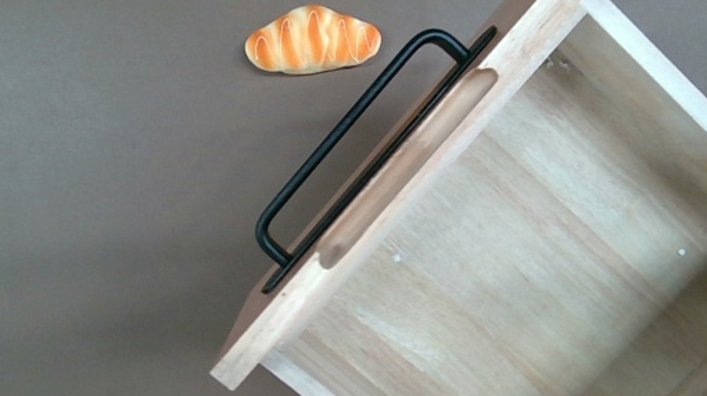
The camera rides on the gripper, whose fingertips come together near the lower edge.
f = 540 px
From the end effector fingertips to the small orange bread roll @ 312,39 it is 410 millimeters.
